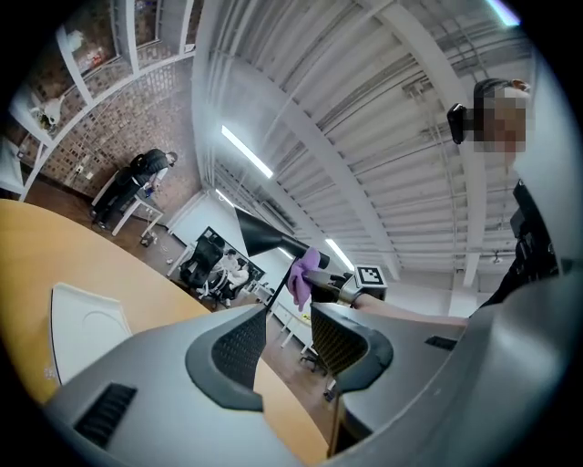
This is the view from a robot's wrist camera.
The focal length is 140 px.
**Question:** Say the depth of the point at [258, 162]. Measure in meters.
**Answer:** Approx. 1.98 m.

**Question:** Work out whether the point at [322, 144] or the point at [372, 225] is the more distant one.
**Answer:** The point at [372, 225].

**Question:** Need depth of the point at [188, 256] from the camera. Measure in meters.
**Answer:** Approx. 2.05 m.

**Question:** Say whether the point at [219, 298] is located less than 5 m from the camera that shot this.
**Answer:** Yes.

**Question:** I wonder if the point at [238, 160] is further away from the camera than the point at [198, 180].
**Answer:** No.

